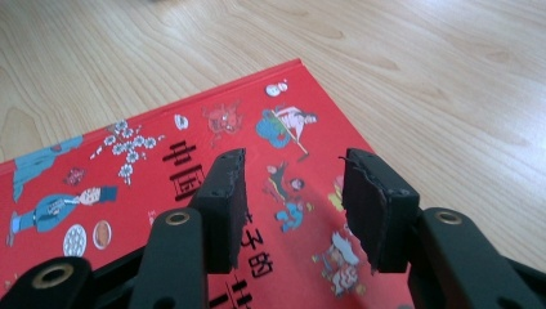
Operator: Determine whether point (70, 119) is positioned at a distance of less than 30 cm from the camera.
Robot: yes
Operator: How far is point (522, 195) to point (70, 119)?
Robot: about 26.3 cm
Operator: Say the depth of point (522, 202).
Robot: about 13.2 cm
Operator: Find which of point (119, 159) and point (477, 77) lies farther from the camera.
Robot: point (477, 77)
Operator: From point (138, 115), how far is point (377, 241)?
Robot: about 14.9 cm
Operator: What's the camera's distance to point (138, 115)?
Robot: about 16.6 cm
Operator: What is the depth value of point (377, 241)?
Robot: about 7.4 cm
